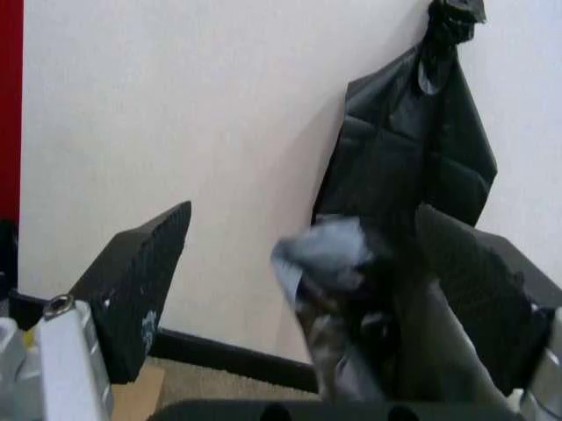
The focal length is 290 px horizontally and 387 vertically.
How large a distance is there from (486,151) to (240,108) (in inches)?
16.17

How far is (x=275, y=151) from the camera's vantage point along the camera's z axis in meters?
0.487

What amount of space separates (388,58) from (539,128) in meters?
0.323

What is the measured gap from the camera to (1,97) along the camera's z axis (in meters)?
0.510

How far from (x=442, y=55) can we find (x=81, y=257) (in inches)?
25.77

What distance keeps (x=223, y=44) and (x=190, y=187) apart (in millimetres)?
182

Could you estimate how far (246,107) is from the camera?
0.463m

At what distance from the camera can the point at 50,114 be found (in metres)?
0.433

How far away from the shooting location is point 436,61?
17.36 inches

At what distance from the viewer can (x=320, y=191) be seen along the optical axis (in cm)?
45.6

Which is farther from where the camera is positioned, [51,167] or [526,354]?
[51,167]

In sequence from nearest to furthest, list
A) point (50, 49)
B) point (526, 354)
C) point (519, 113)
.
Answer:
1. point (526, 354)
2. point (50, 49)
3. point (519, 113)

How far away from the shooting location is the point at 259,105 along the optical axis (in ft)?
1.524

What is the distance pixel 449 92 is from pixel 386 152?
0.398ft

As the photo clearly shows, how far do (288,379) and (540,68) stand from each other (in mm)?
652

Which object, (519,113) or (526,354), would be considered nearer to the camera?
(526,354)

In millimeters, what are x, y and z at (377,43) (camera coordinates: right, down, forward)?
(157, -207, 458)

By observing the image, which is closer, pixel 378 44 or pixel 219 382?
pixel 378 44

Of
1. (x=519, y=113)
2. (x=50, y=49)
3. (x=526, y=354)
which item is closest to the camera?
(x=526, y=354)

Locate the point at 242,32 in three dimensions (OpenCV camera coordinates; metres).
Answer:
(-0.058, -0.209, 0.433)

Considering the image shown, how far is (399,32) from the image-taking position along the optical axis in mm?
457

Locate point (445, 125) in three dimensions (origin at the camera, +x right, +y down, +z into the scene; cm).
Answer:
(27.0, -10.7, 46.2)

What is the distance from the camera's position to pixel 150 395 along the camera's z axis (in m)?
0.440
